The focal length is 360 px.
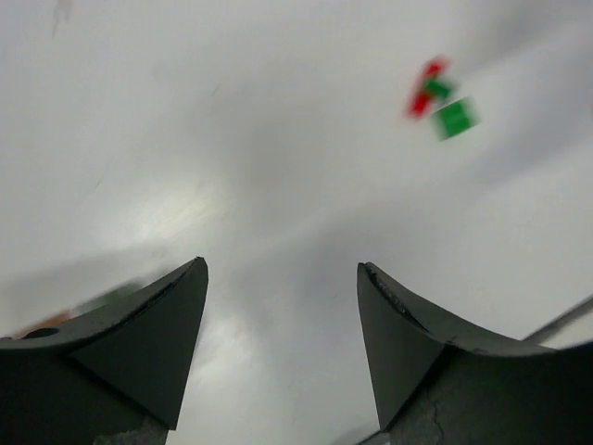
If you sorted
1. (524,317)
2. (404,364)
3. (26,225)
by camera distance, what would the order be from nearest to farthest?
(404,364), (26,225), (524,317)

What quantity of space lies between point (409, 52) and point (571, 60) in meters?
0.19

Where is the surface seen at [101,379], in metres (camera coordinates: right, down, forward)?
(-0.038, 0.030, 0.070)

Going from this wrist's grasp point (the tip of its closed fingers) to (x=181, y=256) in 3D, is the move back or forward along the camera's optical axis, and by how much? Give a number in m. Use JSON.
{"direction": "forward", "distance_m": 0.201}

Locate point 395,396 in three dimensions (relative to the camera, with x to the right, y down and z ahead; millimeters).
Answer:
(26, 45, 94)

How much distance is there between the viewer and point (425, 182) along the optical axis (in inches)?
15.10

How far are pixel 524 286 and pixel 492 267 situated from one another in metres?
0.05

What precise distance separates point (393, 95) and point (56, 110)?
329 mm

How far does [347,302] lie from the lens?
0.37m

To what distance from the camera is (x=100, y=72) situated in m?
0.34

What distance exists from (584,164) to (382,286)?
0.43 meters

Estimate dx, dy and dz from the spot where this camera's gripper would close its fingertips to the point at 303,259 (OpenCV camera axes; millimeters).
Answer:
(14, 17, 217)

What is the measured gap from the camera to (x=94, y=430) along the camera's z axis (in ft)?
0.24

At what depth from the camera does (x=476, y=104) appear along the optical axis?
0.39m

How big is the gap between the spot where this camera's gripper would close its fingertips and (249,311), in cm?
22.5

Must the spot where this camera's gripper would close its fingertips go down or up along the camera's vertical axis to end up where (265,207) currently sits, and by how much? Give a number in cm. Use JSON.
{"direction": "up", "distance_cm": 3.5}

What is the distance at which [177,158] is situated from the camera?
348 mm

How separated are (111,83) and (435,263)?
1.216 ft

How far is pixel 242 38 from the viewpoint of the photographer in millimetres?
355

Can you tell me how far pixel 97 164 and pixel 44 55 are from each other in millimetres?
110

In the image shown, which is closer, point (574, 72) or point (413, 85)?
point (413, 85)

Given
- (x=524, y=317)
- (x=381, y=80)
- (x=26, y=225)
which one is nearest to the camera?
(x=26, y=225)

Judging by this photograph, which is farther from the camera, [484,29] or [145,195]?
[484,29]

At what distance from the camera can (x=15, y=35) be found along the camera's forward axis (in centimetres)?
32.7

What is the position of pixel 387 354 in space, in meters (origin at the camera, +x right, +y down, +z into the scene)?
(0.026, 0.036, 0.101)

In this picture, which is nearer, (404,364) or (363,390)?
(404,364)

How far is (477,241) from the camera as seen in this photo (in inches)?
15.46
